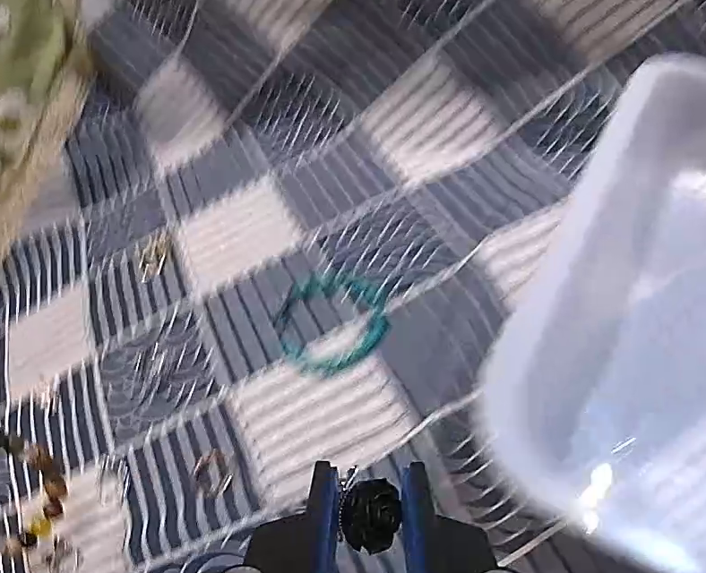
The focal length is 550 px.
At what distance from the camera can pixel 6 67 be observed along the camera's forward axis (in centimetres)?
33.0

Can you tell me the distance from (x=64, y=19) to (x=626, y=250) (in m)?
0.434

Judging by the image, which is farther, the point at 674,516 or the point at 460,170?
the point at 460,170

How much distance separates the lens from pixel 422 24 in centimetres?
32.3

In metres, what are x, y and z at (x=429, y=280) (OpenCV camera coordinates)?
(0.041, -0.003, 0.295)

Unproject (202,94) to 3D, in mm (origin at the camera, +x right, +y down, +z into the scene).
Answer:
(-118, -152, 405)

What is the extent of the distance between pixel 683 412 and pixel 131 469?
27.6cm

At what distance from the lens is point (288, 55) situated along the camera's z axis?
0.366 meters

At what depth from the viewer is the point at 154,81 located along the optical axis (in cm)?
40.4

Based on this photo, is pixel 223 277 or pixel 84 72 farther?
pixel 84 72

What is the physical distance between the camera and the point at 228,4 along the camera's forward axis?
35.2 centimetres

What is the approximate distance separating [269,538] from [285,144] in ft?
1.126

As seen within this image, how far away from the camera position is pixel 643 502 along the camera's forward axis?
0.198 m

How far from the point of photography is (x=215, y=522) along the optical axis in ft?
0.774

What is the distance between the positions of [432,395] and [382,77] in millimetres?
220

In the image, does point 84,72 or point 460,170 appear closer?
point 460,170

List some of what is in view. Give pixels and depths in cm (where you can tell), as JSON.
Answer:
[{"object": "turquoise bead bracelet", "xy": [337, 320]}, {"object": "ring", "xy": [211, 470]}, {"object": "black rose pendant", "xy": [370, 506], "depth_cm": 12.3}]

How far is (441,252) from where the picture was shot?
12.00 inches
